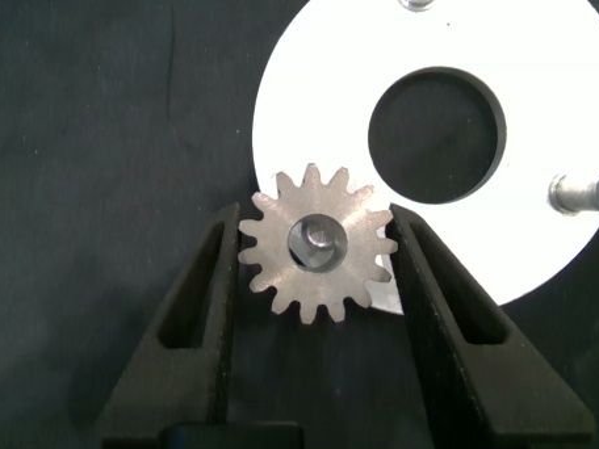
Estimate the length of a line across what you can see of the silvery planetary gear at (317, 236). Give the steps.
Actual size ≈ 3.4 cm
Opposite edges: (317, 171), (317, 306)
Apparent size = 306 - 171 = 135 px
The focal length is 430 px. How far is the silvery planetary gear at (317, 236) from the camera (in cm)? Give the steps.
Distance = focal length * actual size / apparent size = 430 * 3.4 / 135 = 10.8 cm
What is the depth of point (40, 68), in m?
0.176
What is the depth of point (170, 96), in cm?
17.2
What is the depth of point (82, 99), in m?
0.175
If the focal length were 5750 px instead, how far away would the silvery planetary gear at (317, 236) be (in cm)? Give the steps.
Distance = focal length * actual size / apparent size = 5750 * 3.4 / 135 = 144.8 cm
